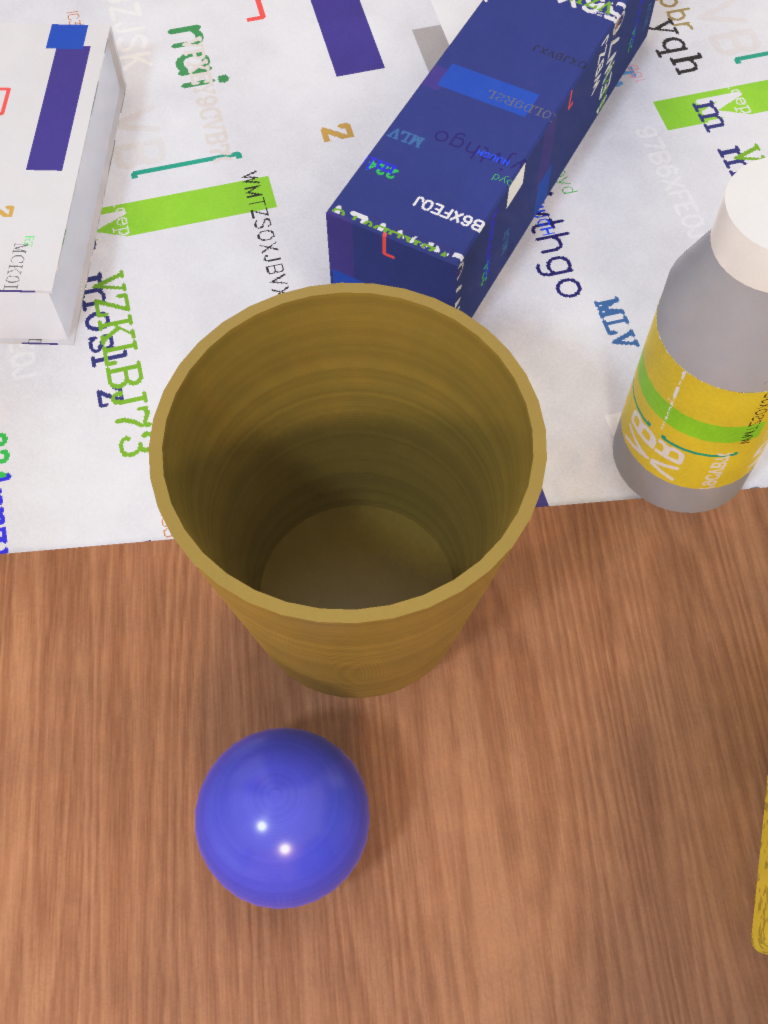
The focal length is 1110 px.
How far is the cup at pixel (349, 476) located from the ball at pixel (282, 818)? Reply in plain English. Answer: In the real scene, the cup at pixel (349, 476) and the ball at pixel (282, 818) are separated by 10.7 centimetres, point to point.
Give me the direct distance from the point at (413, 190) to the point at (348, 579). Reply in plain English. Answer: In the real scene, the point at (413, 190) and the point at (348, 579) are separated by 12.2 centimetres, point to point.
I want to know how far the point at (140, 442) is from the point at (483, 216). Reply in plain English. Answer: The estimated distance from the point at (483, 216) to the point at (140, 442) is 12.7 centimetres.
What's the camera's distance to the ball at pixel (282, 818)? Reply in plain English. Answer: Seen from the camera, the ball at pixel (282, 818) lies at a depth of 25.3 centimetres.
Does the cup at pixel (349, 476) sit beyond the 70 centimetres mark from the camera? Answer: No.
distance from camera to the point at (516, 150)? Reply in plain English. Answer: Measured from the camera, the point at (516, 150) is 35.0 centimetres away.
